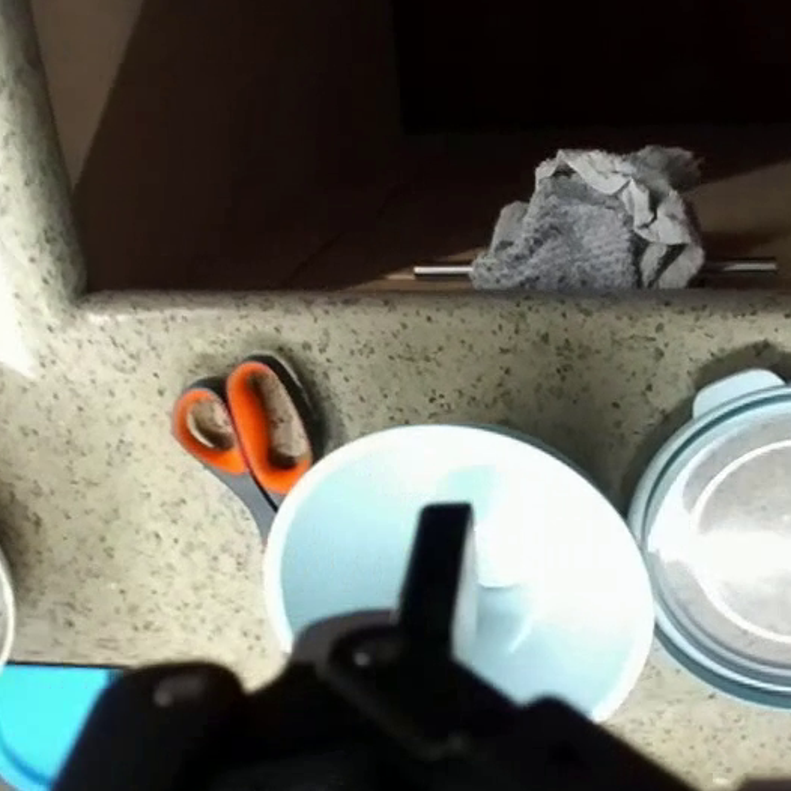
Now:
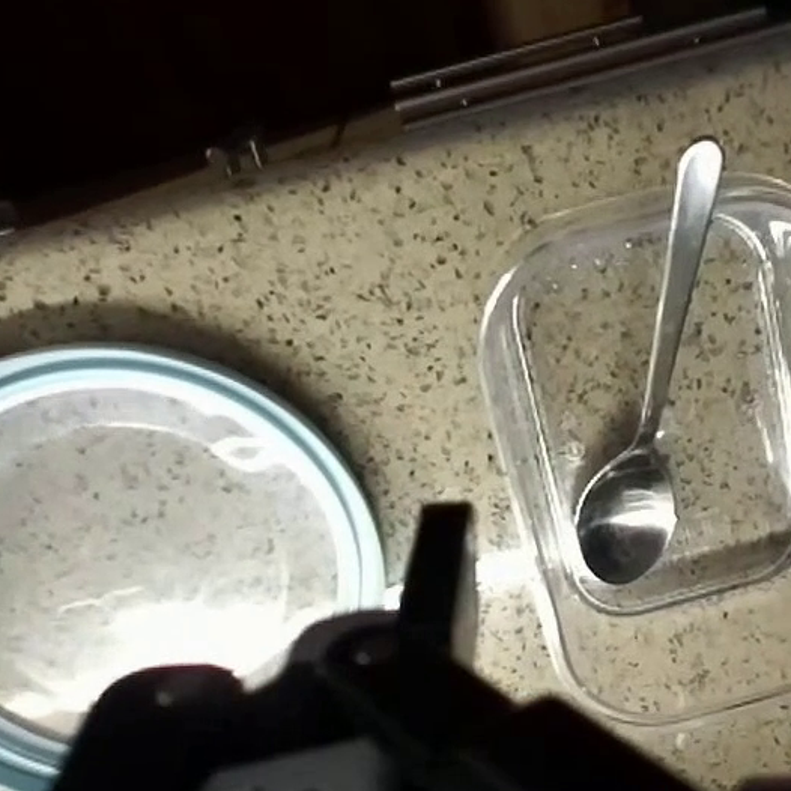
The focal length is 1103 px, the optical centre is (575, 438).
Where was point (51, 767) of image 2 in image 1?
[700, 652]
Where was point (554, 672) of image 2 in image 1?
out of view
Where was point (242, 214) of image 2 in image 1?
out of view
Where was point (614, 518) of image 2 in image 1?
out of view
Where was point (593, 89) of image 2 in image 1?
out of view
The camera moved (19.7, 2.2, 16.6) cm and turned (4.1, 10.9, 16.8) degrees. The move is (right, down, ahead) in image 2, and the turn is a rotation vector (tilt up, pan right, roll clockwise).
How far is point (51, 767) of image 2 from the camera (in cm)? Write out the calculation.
Same point in image 1: (700, 652)
Lens distortion: small
Corrected for the turn = (700, 652) rotated by (-4.1, -10.9, -16.8) degrees = (561, 717)
Parallax in x = 561 - 51 = 510 px
Pixels from centre = 561 - 575 = -14 px
Depth = (focal length × move right - pixels from centre × move ahead) / parallax = (1103 × 19.7 - (-14) × 16.6) / 510 = (21729.1 - (-232.4)) / 510 = 21961.5 / 510 = 43.1 cm
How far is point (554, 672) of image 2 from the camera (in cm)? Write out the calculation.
Same point in image 1: out of view, so can't triangulate
Depth ≈ 47.0 cm
